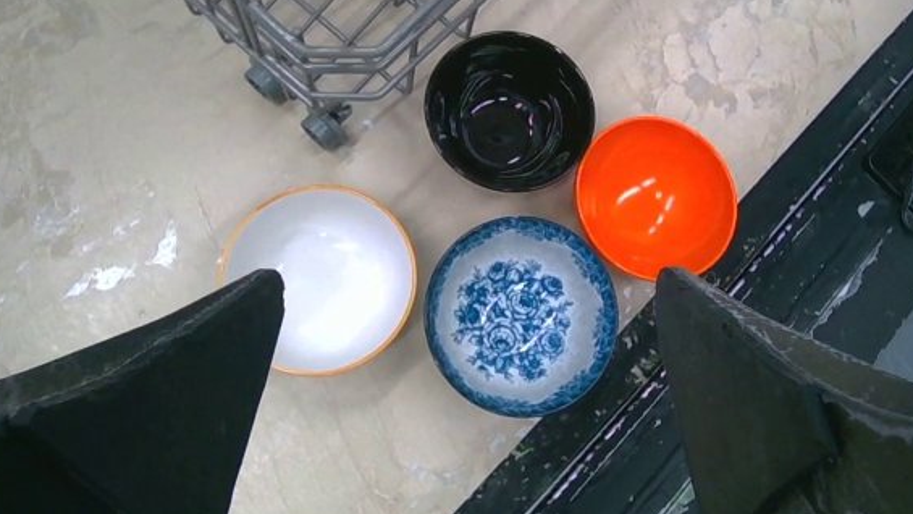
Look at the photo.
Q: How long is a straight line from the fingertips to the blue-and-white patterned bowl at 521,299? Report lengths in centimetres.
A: 28.5
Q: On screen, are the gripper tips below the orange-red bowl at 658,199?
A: yes
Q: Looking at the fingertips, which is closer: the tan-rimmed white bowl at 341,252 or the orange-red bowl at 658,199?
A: tan-rimmed white bowl
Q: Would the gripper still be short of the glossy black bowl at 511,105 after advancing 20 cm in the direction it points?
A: yes
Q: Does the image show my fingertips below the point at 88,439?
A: no
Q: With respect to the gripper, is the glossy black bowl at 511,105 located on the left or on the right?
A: right
